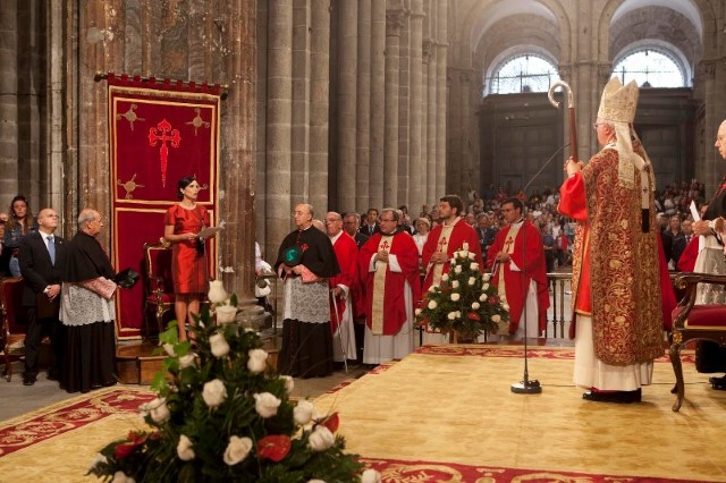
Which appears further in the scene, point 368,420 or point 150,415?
point 368,420

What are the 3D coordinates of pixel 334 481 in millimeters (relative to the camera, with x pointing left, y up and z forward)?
(105, -867, 3490)

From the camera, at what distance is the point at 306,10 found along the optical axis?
14930 millimetres

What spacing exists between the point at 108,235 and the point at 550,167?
29.6 meters

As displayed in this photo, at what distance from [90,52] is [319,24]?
19.6 feet

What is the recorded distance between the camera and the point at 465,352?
9.24 metres

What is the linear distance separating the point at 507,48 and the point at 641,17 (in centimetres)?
543

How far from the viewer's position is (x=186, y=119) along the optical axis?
10.2 m

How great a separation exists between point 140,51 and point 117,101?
0.81 m

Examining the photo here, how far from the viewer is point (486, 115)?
128ft

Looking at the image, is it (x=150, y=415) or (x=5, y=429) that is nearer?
(x=150, y=415)

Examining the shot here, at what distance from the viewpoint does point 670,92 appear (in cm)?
3722

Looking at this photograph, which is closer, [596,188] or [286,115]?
[596,188]

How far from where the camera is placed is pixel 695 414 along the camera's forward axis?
626 centimetres

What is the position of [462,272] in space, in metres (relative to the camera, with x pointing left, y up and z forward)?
(-1.01, -0.32, 9.84)

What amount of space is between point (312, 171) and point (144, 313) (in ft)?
19.2

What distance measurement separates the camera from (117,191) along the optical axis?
9.93 meters

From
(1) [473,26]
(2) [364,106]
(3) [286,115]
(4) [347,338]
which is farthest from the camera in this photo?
(1) [473,26]

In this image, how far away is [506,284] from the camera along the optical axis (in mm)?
11391

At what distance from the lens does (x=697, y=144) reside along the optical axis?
35969mm

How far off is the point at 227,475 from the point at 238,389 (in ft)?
1.00

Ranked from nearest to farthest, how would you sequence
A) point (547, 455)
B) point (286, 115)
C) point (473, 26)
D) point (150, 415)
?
point (150, 415) → point (547, 455) → point (286, 115) → point (473, 26)

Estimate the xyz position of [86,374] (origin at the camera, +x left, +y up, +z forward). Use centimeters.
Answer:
(260, -125, 909)
